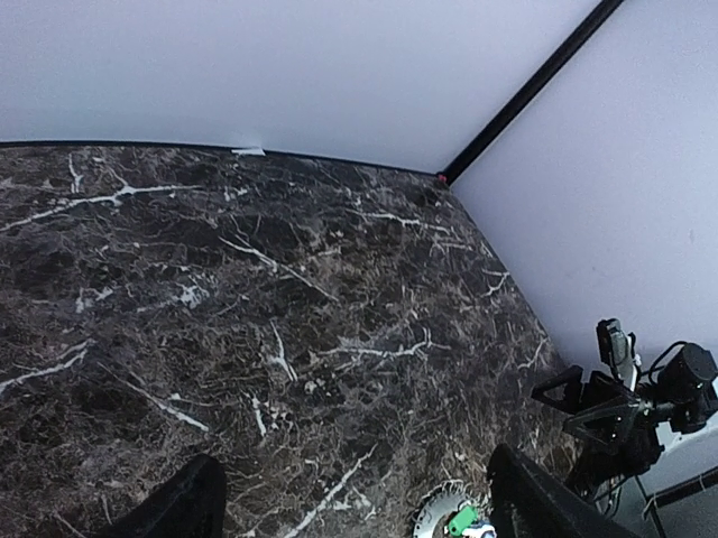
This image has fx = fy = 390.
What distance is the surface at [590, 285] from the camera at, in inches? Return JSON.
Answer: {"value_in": 30.0}
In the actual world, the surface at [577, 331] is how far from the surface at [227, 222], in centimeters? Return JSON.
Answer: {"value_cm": 78.8}
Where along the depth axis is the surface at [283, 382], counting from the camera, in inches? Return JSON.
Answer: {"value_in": 15.1}
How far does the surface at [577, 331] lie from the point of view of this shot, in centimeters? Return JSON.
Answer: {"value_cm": 79.1}
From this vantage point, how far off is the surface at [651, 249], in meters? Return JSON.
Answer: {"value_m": 0.649}
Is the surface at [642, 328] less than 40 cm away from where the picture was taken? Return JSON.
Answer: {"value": false}
